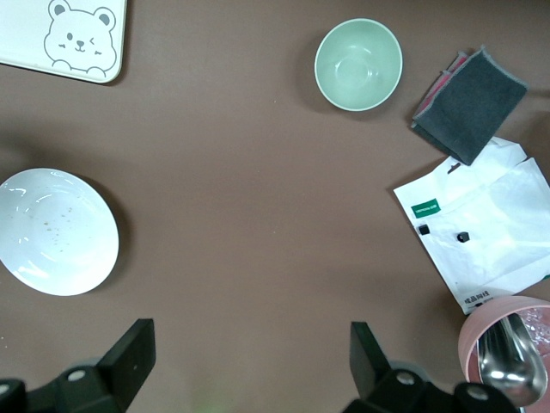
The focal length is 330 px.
Give the depth of the spot at pixel (82,237) relative to the camera. I need it in centimetres.
Approximately 58.3 cm
What's the depth of the spot at pixel (34,135) in this frame in centimetres?
Approximately 55.2 cm
Which object lies further away from the lens, the spot at pixel (395,381) or the spot at pixel (68,225)?
The spot at pixel (68,225)
